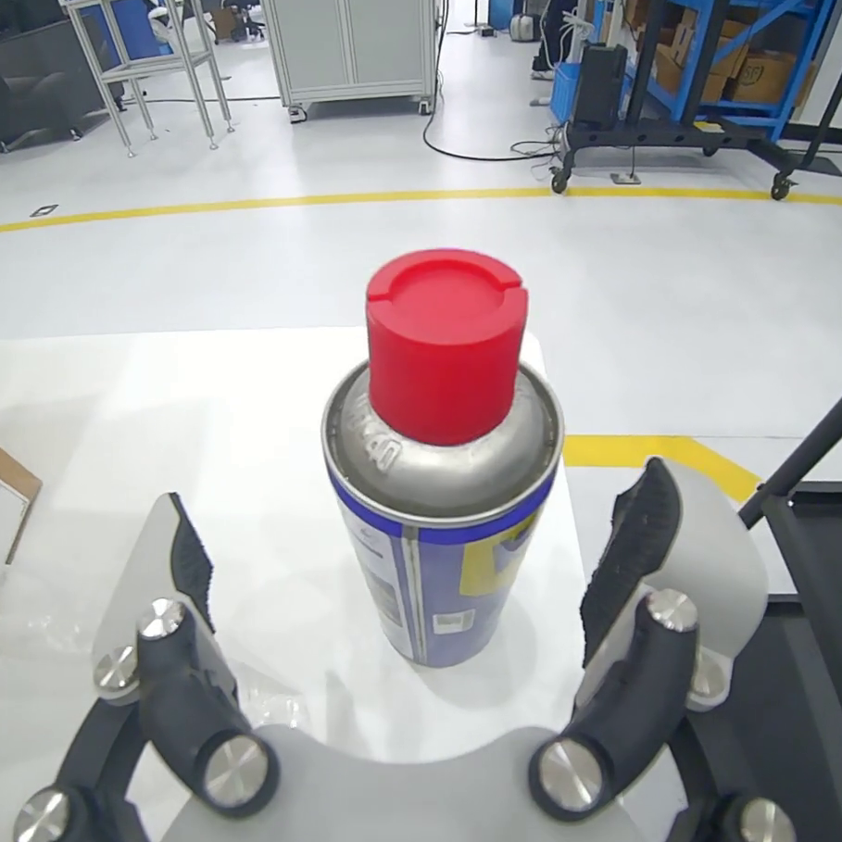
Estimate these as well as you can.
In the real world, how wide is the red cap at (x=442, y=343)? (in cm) Approximately 3.1 cm
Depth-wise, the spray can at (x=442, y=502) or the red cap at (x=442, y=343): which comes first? The red cap
